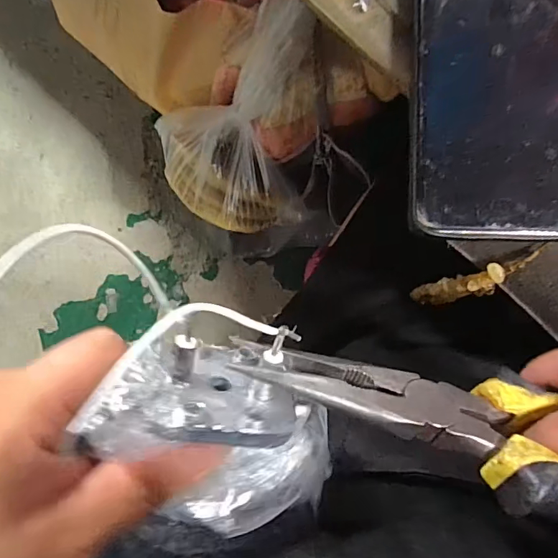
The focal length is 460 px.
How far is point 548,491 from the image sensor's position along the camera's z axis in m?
0.137

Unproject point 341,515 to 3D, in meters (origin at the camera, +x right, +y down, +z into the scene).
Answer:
(0.030, 0.116, 0.213)

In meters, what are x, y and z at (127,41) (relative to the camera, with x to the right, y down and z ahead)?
(-0.162, -0.251, 0.512)

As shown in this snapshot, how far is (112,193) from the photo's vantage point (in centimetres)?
102.9

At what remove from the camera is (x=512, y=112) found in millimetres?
197

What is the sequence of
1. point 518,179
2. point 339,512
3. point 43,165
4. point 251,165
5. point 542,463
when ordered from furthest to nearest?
point 43,165 → point 251,165 → point 339,512 → point 518,179 → point 542,463

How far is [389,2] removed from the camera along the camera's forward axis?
21.6cm

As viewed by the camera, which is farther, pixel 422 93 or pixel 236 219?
pixel 236 219

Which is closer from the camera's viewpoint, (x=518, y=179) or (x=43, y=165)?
(x=518, y=179)

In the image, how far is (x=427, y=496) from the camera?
0.215m

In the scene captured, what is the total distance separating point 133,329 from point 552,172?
896mm

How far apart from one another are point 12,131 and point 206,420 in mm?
1131

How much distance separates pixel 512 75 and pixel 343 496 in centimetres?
20.5

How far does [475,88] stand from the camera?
198 millimetres

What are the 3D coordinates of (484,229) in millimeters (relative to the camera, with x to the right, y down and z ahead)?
(86, -20, 192)

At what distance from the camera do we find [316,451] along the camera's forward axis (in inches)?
6.77

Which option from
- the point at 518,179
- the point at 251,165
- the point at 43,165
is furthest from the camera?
the point at 43,165

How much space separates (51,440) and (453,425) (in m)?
0.130

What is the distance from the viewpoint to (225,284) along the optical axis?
1.006m

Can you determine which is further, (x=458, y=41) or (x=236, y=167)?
(x=236, y=167)

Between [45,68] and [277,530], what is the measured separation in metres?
1.161

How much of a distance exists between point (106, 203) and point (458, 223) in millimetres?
959

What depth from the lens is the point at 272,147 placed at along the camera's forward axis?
0.483m
